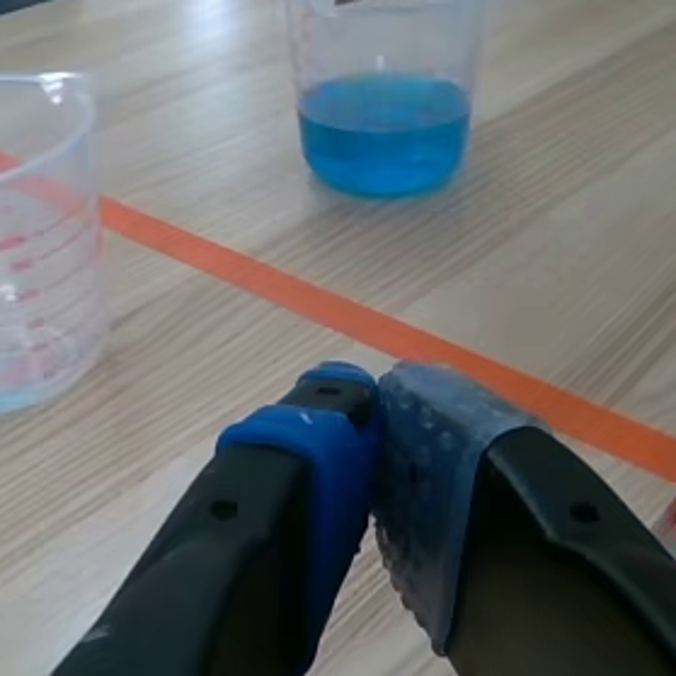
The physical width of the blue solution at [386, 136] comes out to 0.072 m.
